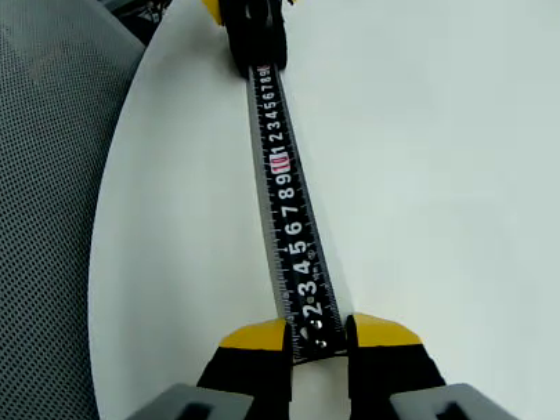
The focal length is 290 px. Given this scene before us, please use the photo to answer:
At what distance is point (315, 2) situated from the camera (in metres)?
0.28

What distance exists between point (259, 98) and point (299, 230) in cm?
10.3

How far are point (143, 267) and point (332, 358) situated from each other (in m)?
0.12

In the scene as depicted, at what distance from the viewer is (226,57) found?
0.805ft

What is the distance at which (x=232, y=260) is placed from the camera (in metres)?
0.15

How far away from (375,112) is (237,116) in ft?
0.32

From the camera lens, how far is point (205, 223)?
0.17 m

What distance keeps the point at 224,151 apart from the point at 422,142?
12.9 cm

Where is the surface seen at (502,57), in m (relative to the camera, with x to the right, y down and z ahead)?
(0.214, -0.147, 0.195)

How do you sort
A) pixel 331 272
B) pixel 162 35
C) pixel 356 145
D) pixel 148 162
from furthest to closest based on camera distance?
1. pixel 162 35
2. pixel 148 162
3. pixel 356 145
4. pixel 331 272

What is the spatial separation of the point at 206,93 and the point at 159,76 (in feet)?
0.25

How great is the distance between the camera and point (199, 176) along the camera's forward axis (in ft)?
0.60

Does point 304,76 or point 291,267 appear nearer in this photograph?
point 291,267

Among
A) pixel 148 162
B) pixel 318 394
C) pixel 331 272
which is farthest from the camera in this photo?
pixel 148 162

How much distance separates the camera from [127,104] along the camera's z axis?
242mm

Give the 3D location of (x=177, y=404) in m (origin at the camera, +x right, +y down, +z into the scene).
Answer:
(-0.026, 0.047, 0.056)

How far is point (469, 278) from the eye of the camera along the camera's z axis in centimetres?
12.5

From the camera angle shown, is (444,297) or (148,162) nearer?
(444,297)

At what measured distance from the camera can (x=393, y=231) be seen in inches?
5.70

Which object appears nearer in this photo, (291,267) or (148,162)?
(291,267)

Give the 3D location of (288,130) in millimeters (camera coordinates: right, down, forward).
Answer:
(5, -48, 174)

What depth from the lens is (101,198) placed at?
19.3cm

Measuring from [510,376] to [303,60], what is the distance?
0.27m
